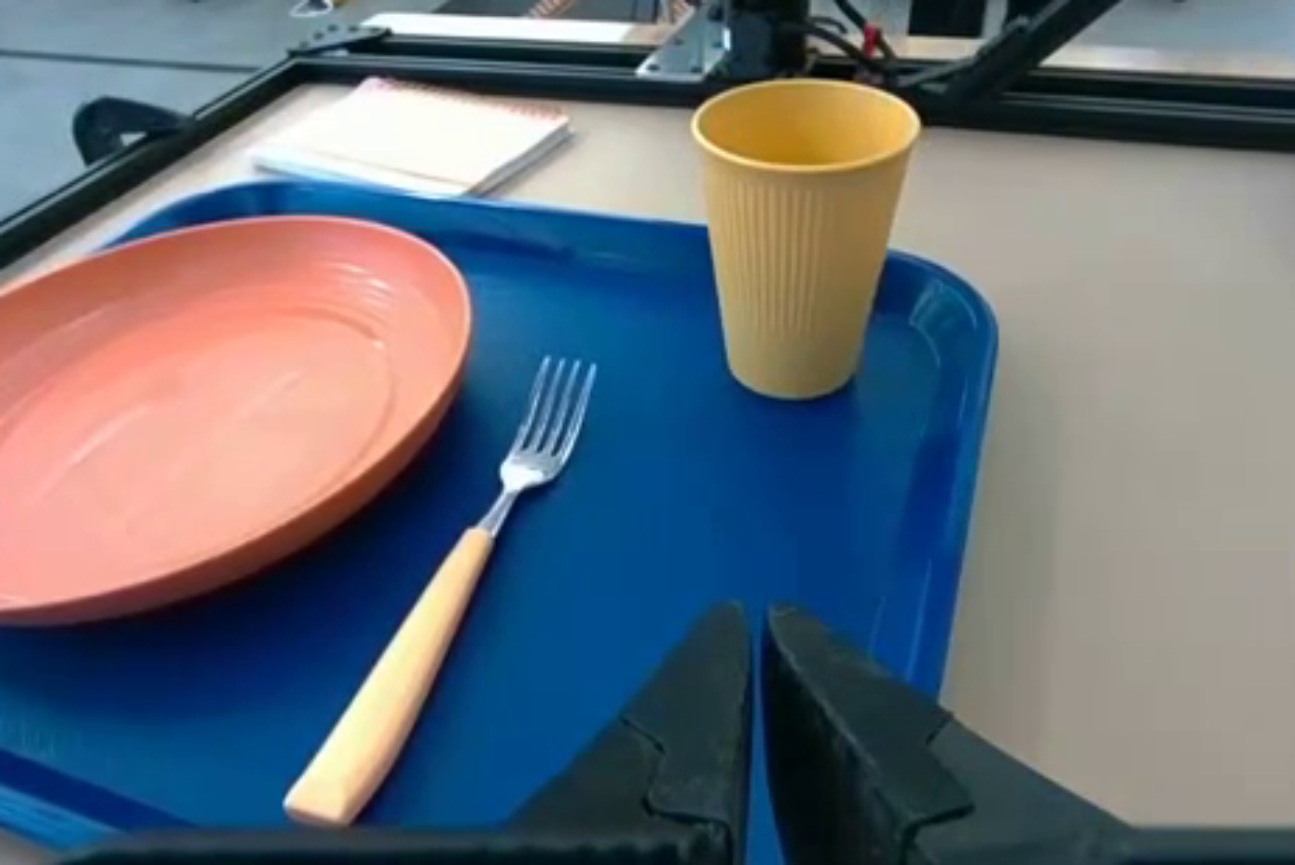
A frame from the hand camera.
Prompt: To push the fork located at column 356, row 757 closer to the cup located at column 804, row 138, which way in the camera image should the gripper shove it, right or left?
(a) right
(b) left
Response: (a)

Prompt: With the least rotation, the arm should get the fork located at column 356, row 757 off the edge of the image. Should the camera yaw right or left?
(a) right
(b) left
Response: (a)

